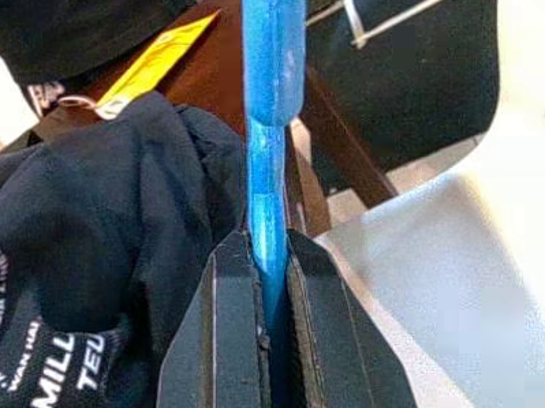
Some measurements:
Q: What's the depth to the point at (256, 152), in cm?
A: 9.2cm
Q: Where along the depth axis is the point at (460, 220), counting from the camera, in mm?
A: 501mm
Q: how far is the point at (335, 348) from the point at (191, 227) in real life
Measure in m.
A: 0.190m
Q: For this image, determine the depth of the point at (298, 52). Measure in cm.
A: 8.4cm
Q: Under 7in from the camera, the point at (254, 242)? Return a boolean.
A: true
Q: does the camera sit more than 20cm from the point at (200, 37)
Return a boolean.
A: true
